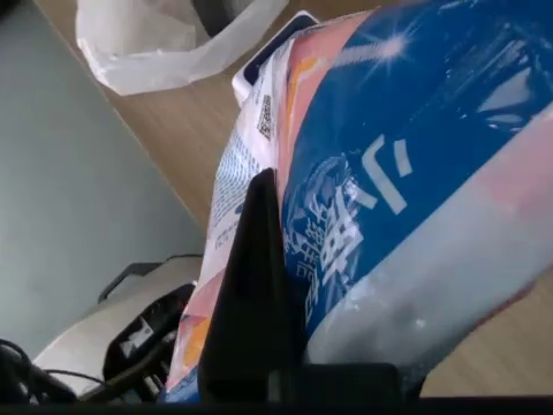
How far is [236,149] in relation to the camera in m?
0.14

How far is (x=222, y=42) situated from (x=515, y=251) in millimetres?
406

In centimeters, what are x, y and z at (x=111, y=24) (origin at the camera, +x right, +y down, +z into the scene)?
(-20.4, -22.5, 44.7)

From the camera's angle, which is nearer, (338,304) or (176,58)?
(338,304)

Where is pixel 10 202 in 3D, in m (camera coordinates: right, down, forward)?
(-1.026, -0.020, 1.379)

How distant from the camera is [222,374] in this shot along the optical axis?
6.6 cm

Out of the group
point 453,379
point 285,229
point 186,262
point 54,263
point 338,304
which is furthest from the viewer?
point 54,263

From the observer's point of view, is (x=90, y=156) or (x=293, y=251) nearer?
(x=293, y=251)

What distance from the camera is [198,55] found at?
0.40 m

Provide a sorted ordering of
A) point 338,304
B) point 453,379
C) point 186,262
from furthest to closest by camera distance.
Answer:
1. point 186,262
2. point 453,379
3. point 338,304

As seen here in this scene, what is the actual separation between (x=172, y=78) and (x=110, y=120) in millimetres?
1122

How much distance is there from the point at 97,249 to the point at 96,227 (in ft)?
0.27

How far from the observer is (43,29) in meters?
1.59

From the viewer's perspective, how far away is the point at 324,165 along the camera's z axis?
0.233 feet

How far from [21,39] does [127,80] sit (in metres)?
1.63

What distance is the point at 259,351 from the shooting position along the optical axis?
6.9cm

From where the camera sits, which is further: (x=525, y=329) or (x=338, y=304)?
(x=525, y=329)

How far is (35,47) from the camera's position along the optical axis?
157.4cm

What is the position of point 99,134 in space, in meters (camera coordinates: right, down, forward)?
(-0.683, -0.283, 1.406)

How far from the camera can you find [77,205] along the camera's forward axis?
1.34 m

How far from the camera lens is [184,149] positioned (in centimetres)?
44.5

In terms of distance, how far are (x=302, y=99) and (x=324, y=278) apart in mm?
37
